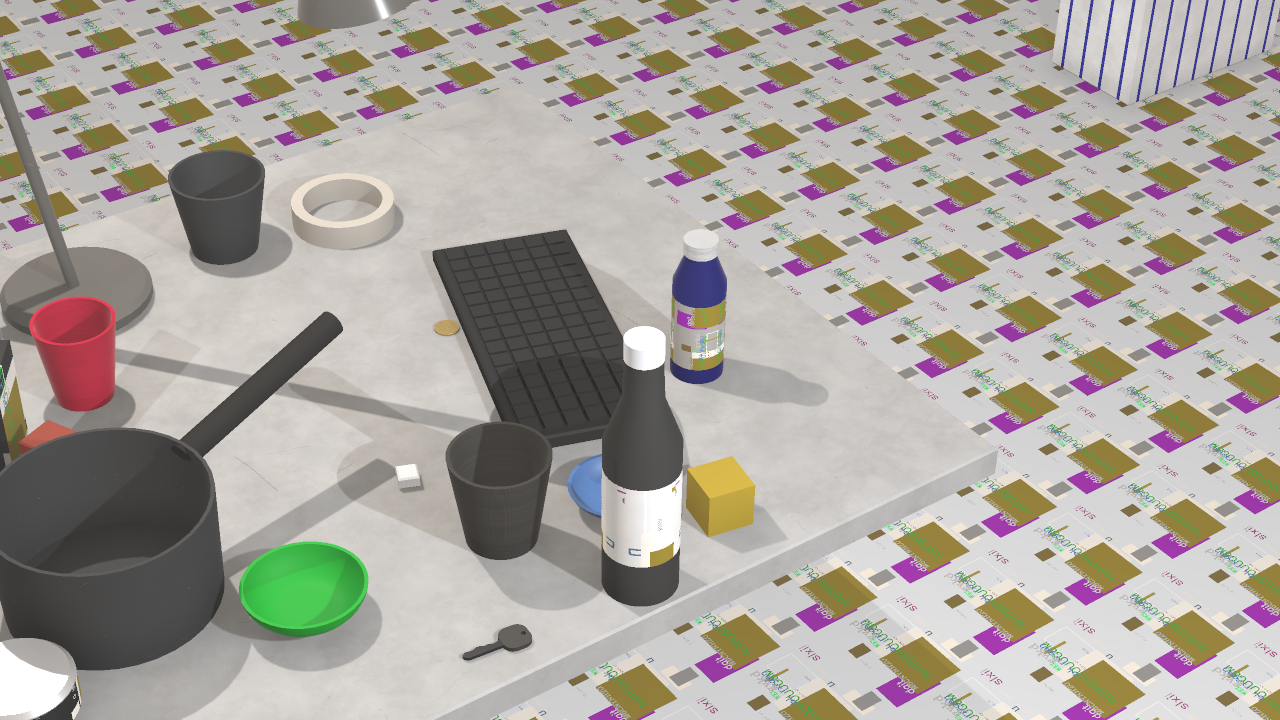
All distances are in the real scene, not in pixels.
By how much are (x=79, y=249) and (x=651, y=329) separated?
2.300 ft

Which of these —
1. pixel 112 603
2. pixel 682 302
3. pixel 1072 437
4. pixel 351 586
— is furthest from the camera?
pixel 1072 437

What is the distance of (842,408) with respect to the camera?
182.9cm

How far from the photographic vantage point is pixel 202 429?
163.7 centimetres

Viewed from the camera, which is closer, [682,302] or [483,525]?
[483,525]

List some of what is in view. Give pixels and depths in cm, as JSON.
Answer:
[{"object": "coin", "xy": [446, 327], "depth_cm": 191.3}, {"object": "pot", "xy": [124, 523], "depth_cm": 169.0}]

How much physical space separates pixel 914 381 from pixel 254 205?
151.1 cm

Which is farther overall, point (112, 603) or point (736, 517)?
point (736, 517)

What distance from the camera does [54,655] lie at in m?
1.528

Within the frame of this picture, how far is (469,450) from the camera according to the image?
1.672 metres

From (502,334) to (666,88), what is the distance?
2146 millimetres

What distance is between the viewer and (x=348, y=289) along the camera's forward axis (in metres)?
1.962

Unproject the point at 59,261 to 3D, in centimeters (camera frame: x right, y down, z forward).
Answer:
(-52.0, -8.8, 191.2)

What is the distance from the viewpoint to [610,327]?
189.6 centimetres

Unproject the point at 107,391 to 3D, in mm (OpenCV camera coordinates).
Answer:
(-452, 27, 1813)

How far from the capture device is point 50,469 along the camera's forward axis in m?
1.638

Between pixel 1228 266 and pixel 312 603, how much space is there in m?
2.280

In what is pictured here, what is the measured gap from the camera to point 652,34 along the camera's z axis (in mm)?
4139
